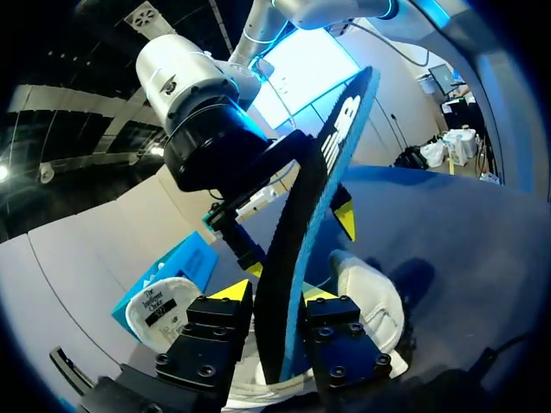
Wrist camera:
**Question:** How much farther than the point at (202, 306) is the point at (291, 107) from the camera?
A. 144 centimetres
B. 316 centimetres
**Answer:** A

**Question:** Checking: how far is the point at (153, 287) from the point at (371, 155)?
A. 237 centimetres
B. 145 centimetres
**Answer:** A

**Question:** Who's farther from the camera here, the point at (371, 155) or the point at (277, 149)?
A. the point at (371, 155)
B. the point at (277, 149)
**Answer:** A

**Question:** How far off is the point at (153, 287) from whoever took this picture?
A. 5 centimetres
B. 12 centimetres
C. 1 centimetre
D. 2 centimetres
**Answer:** B

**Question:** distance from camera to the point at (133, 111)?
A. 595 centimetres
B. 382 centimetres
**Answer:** B

